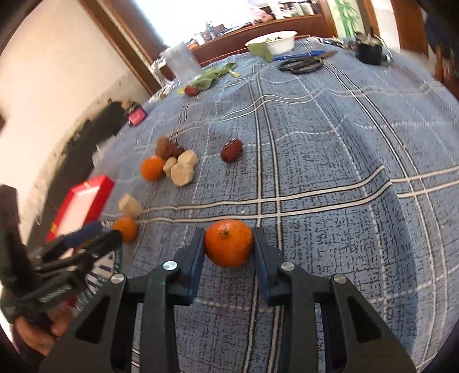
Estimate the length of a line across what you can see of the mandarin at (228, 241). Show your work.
Real span ≈ 3.0 cm
Opposite edges: (228, 219), (228, 268)
Span in the image = 268 − 219 = 49 px
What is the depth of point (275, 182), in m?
0.15
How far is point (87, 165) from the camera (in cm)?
93.0
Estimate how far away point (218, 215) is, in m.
0.15
